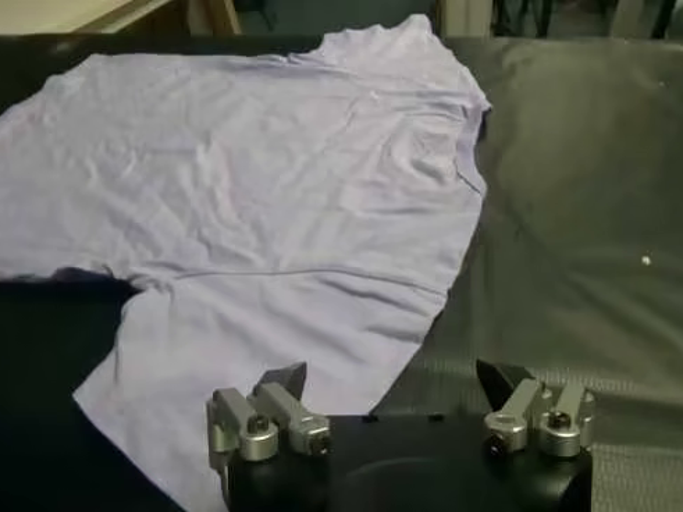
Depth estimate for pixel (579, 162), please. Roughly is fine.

37 centimetres.

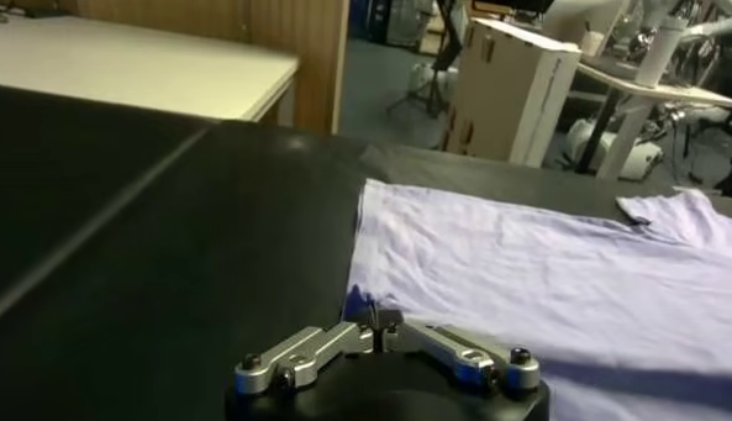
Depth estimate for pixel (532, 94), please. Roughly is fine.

114 centimetres.

